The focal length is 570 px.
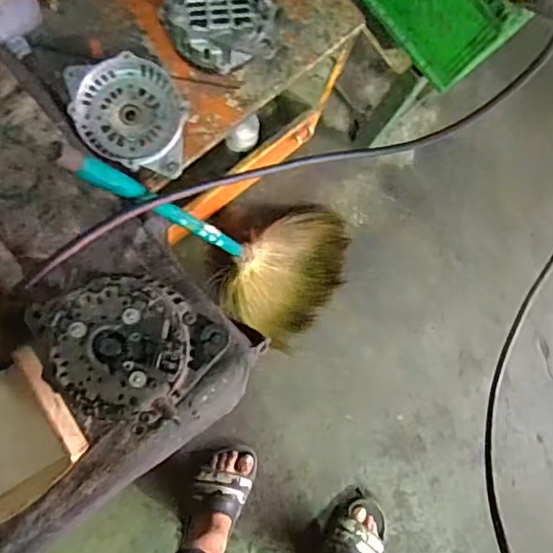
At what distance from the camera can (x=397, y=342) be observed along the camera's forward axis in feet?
4.251

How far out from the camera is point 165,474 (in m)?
1.208

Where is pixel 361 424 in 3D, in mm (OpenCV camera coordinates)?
(188, 335, 1240)

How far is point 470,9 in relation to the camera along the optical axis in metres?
0.786

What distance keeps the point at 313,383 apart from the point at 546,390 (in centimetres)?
53.6

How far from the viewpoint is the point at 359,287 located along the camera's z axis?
1289 millimetres

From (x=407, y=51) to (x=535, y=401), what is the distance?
829mm

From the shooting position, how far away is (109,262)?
72.1 centimetres

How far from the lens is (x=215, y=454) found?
1.195 metres

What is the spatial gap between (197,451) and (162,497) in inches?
4.90

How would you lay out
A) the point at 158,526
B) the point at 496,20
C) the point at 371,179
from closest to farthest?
the point at 496,20
the point at 158,526
the point at 371,179

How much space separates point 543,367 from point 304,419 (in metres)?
0.562

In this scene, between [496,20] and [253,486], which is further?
[253,486]

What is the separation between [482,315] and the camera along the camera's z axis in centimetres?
132.2

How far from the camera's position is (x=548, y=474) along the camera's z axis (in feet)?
4.160

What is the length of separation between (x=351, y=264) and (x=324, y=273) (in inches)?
2.90

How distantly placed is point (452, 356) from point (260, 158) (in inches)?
24.65

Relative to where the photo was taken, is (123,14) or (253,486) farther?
(253,486)

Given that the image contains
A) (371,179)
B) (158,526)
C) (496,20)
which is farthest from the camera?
(371,179)

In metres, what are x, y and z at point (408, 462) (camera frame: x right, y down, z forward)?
(0.294, 0.420, 1.240)

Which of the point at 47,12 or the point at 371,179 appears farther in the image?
the point at 371,179

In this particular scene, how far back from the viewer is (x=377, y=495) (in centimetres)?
123.2

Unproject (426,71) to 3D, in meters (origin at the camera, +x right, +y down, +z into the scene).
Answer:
(0.239, -0.319, 0.932)
